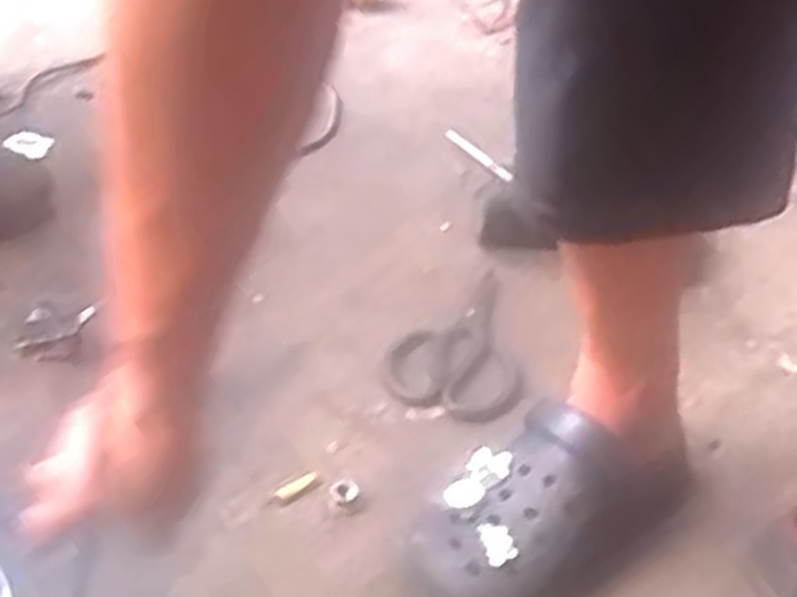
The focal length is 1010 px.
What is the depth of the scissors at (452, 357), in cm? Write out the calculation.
Edge pixels: (381, 378), (498, 292)
Real span across the view ≈ 11.9 cm
Apparent span = √((498 - 381)² + (378 - 292)²) = 145 px
Depth = focal length × real span / apparent span = 1010 × 11.9 / 145 = 82.9 cm
